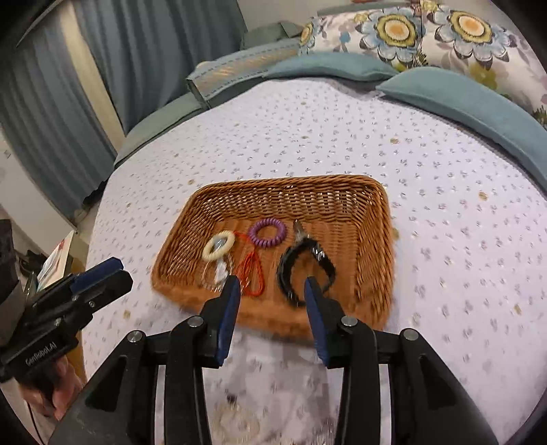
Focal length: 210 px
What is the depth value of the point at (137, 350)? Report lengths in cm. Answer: 5.4 centimetres
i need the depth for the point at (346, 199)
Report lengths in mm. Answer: 259 millimetres
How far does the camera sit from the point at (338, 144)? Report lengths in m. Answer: 0.422 metres
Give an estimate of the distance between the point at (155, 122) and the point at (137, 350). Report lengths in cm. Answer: 164.4 centimetres
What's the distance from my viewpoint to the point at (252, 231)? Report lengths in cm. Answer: 28.9 centimetres
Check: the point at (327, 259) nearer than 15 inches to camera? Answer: Yes
